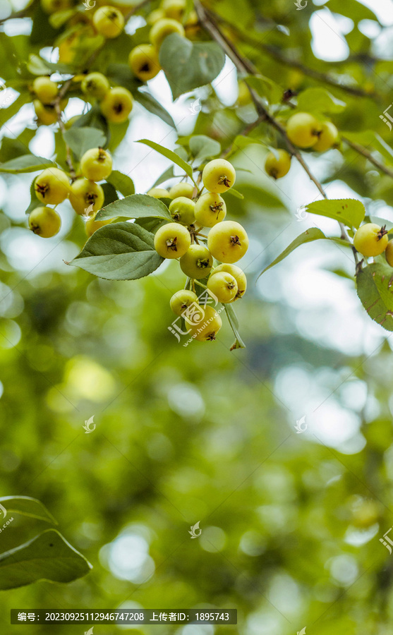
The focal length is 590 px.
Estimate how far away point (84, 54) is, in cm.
36.7
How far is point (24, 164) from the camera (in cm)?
30.0
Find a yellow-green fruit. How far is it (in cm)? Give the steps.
Pixel: (228, 241)
Edges: (226, 221), (229, 262)
Span in the image = sqrt((229 - 226)^2 + (262 - 221)^2) = 41 px
Physical span ≈ 1.7 cm
Distance = focal length * physical span / span in the image = 590 * 1.7 / 41 = 24.5 cm
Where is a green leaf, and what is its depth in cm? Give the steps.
Pixel: (119, 252)
Edges: (69, 263), (154, 250)
Span in the image = sqrt((154 - 69)^2 + (263 - 250)^2) = 86 px
Physical span ≈ 3.6 cm
Distance = focal length * physical span / span in the image = 590 * 3.6 / 86 = 24.7 cm
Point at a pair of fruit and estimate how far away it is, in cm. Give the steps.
Pixel: (311, 132)
Edges: (286, 123), (337, 141)
Span in the image = sqrt((337 - 286)^2 + (141 - 123)^2) = 54 px
Physical span ≈ 3.3 cm
Distance = focal length * physical span / span in the image = 590 * 3.3 / 54 = 36.1 cm
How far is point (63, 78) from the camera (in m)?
0.359
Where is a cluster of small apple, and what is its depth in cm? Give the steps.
Pixel: (204, 246)
Edges: (205, 166), (207, 339)
Span in the image = sqrt((207 - 205)^2 + (339 - 166)^2) = 173 px
Physical span ≈ 7.2 cm
Distance = focal length * physical span / span in the image = 590 * 7.2 / 173 = 24.6 cm
